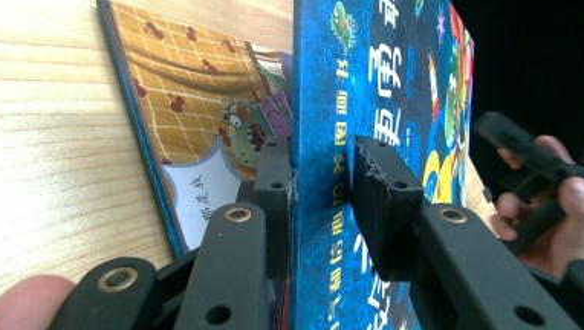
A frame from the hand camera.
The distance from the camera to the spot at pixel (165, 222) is 13 centimetres.
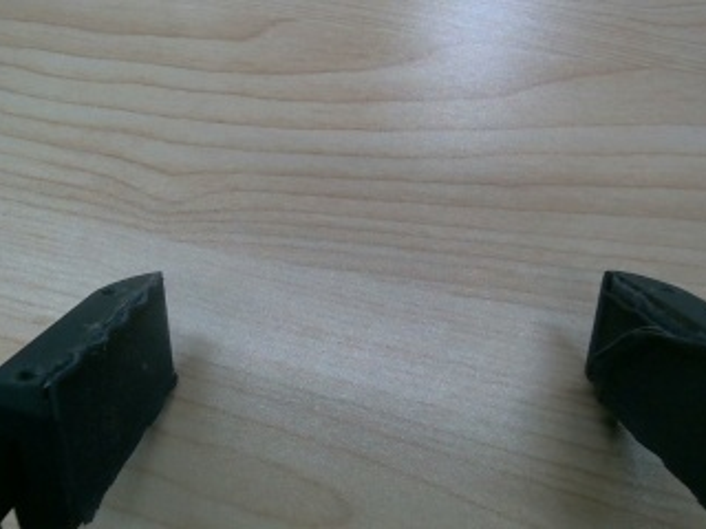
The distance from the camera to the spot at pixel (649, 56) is 15 centimetres.
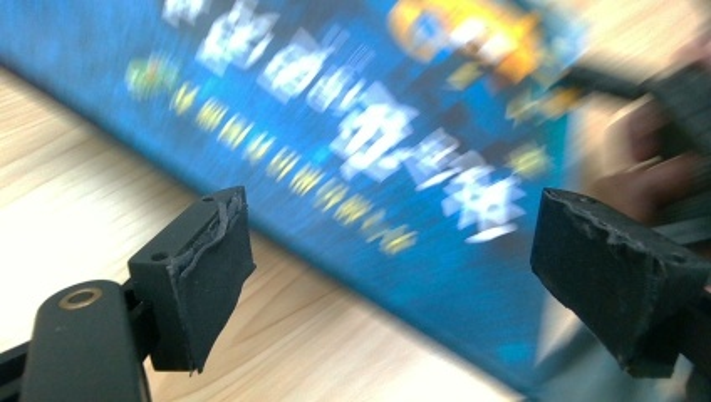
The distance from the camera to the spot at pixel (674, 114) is 18 centimetres.
